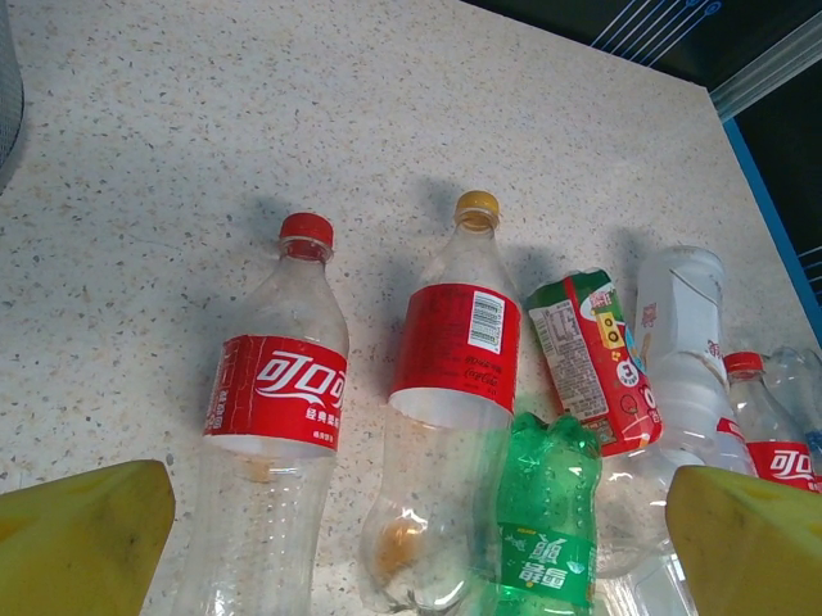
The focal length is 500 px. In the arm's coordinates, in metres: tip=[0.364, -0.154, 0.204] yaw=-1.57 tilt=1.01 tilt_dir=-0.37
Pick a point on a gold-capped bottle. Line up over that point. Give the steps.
Gold-capped bottle: at (450, 385)
Where the gripper would land: (248, 516)
Offset right in the picture ≈ 0.087 m
Offset up in the picture ≈ 0.064 m
Picture right, in the arm's axes = (cos(yaw), sin(yaw)) = (cos(-1.57), sin(-1.57)) = (0.001, -1.000)
Picture up, in the arm's axes = (-sin(yaw), cos(yaw)) = (1.000, 0.001)
Move = offset right * picture right + offset up * picture up = 0.087 * (0.001, -1.000) + 0.064 * (1.000, 0.001) = (0.064, -0.087) m
Target = tip + move = (0.364, -0.154) + (0.064, -0.087) = (0.428, -0.241) m
Length of the move = sqrt(0.064^2 + (-0.087)^2) = 0.108 m
Lined up already (within 0.02 m)? 0.108 >= 0.02, so no
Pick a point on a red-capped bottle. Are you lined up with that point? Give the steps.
Red-capped bottle: at (276, 424)
Where the gripper would land: (248, 516)
Offset right in the picture ≈ 0.003 m
Offset up in the picture ≈ 0.036 m
Picture right, in the arm's axes = (cos(yaw), sin(yaw)) = (cos(-1.57), sin(-1.57)) = (0.001, -1.000)
Picture up, in the arm's axes = (-sin(yaw), cos(yaw)) = (1.000, 0.001)
Move = offset right * picture right + offset up * picture up = 0.003 * (0.001, -1.000) + 0.036 * (1.000, 0.001) = (0.036, -0.003) m
Target = tip + move = (0.364, -0.154) + (0.036, -0.003) = (0.400, -0.157) m
Length of the move = sqrt(0.036^2 + (-0.003)^2) = 0.036 m
Lined up (within 0.02 m)? 0.036 >= 0.02, so no
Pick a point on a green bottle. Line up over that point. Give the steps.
Green bottle: at (552, 513)
Where the gripper would land: (248, 516)
Offset right in the picture ≈ 0.157 m
Offset up in the picture ≈ 0.005 m
Picture right, in the arm's axes = (cos(yaw), sin(yaw)) = (cos(-1.57), sin(-1.57)) = (0.001, -1.000)
Picture up, in the arm's axes = (-sin(yaw), cos(yaw)) = (1.000, 0.001)
Move = offset right * picture right + offset up * picture up = 0.157 * (0.001, -1.000) + 0.005 * (1.000, 0.001) = (0.005, -0.157) m
Target = tip + move = (0.364, -0.154) + (0.005, -0.157) = (0.369, -0.311) m
Length of the move = sqrt(0.005^2 + (-0.157)^2) = 0.157 m
Lined up already (within 0.02 m)? 0.157 >= 0.02, so no
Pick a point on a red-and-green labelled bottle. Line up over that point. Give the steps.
Red-and-green labelled bottle: at (591, 359)
Where the gripper would land: (248, 516)
Offset right in the picture ≈ 0.197 m
Offset up in the picture ≈ 0.097 m
Picture right, in the arm's axes = (cos(yaw), sin(yaw)) = (cos(-1.57), sin(-1.57)) = (0.001, -1.000)
Picture up, in the arm's axes = (-sin(yaw), cos(yaw)) = (1.000, 0.001)
Move = offset right * picture right + offset up * picture up = 0.197 * (0.001, -1.000) + 0.097 * (1.000, 0.001) = (0.097, -0.197) m
Target = tip + move = (0.364, -0.154) + (0.097, -0.197) = (0.461, -0.351) m
Length of the move = sqrt(0.097^2 + (-0.197)^2) = 0.220 m
Lined up already (within 0.02 m)? 0.220 >= 0.02, so no
